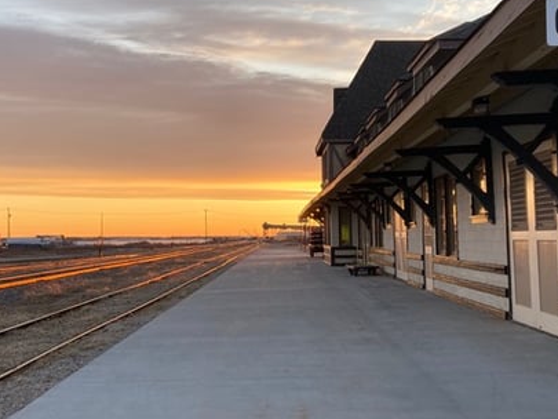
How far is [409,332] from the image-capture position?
33.6ft

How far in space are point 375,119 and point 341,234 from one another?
35.6ft

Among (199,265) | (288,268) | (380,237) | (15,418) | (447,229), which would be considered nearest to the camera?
(15,418)

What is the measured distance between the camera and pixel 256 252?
61863 millimetres

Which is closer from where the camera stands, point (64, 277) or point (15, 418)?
point (15, 418)

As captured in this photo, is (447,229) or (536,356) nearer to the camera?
(536,356)

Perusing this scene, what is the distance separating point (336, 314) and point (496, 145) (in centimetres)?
412

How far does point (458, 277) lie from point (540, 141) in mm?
5188

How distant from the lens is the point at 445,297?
15015mm

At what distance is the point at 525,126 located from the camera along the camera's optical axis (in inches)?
389

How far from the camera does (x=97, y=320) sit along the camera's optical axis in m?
14.8

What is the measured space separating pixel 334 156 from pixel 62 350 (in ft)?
86.8

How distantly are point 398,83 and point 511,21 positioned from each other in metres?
14.6

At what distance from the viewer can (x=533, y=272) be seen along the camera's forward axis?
10.0 m

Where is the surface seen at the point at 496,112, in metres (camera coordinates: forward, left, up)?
(10.44, -3.27, 1.46)

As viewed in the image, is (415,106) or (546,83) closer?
(546,83)

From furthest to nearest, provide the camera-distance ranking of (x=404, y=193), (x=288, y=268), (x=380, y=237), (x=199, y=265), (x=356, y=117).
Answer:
(x=199, y=265) → (x=356, y=117) → (x=288, y=268) → (x=380, y=237) → (x=404, y=193)

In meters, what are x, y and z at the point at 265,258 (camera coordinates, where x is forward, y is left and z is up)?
(44.15, 0.88, -3.13)

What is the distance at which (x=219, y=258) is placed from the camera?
53870 mm

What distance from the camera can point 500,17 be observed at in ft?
17.3

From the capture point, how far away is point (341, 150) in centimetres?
3561

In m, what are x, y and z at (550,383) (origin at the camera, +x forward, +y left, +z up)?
(6.67, -2.63, -1.69)

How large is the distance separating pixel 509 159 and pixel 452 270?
4040mm
